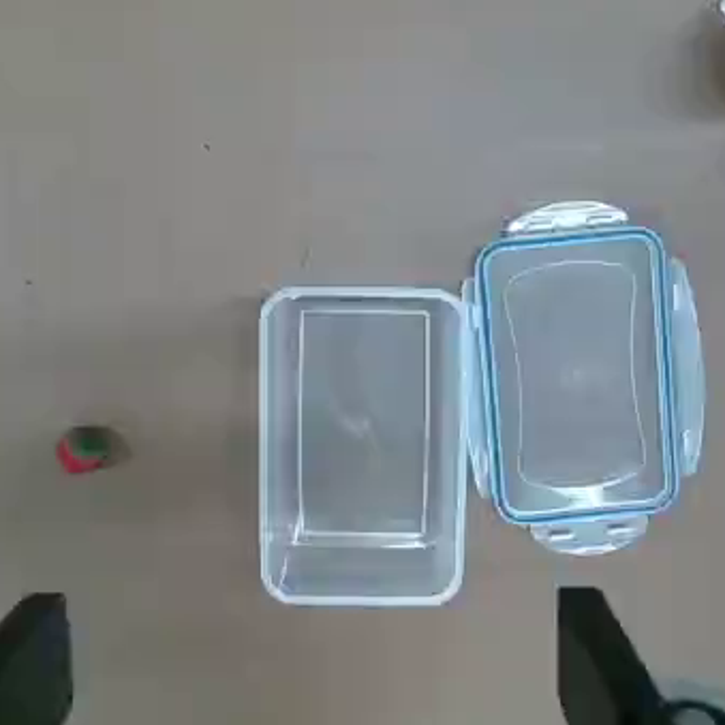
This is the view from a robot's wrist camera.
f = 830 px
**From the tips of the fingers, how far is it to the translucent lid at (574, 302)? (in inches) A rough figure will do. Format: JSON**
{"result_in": 18}

